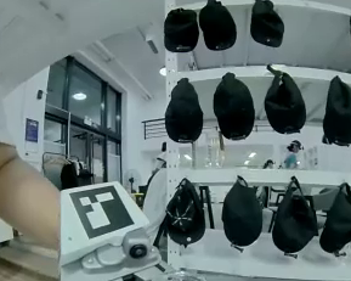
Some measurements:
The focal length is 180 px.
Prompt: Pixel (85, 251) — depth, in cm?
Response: Around 12.0 cm.

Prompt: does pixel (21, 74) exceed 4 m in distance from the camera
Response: No.

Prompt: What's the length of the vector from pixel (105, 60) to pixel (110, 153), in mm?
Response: Around 2729 mm.

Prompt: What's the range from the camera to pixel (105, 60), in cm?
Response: Around 509.8 cm.

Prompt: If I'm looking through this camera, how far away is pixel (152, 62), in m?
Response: Around 5.450 m.

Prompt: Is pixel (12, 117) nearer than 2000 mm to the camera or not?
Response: No.

